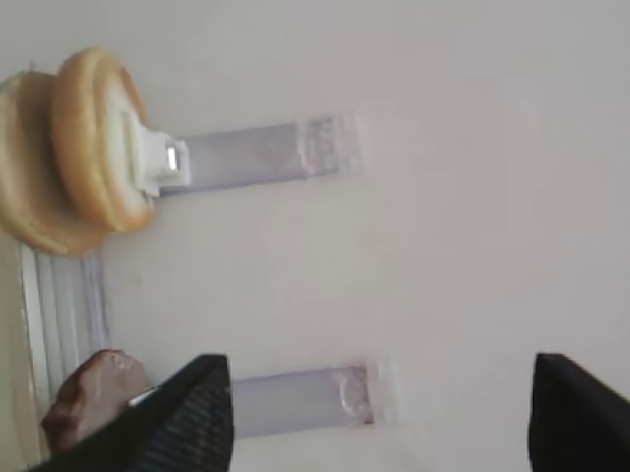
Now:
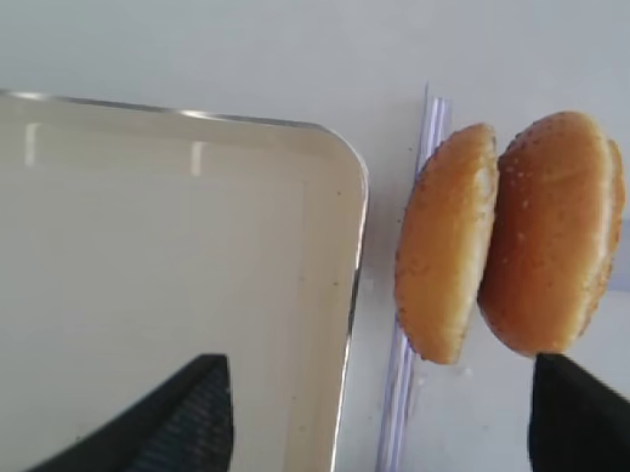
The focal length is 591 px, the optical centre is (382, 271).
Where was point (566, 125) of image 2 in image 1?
[76, 55]
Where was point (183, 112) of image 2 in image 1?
out of view
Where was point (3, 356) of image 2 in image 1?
out of view
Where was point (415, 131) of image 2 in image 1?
hidden
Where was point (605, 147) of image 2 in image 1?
[89, 60]
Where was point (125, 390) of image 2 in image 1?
out of view
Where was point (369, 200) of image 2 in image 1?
hidden
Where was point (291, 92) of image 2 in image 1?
out of view
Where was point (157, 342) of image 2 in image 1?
out of view
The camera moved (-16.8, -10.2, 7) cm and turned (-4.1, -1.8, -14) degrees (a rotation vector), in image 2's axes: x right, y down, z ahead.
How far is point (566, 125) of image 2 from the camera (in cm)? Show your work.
Match in image 1: (76, 55)
Lens distortion: small
Without the rotation = (76, 55) rotated by (4.1, 1.8, 14) degrees = (156, -58)
Shift in x = 156 - 566 = -410 px
Pixels from centre = 156 - 382 = -226 px
Depth = (focal length * move right - pixels from centre * move ahead) / shift = (591 * (-16.8) - (-226) * 7) / (-410) = (-9928.8 - (-1582)) / (-410) = -8346.8 / (-410) = 20.4 cm
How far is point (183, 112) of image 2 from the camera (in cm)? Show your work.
Match in image 1: out of view, so can't triangulate
Estimated depth ≈ 28.7 cm
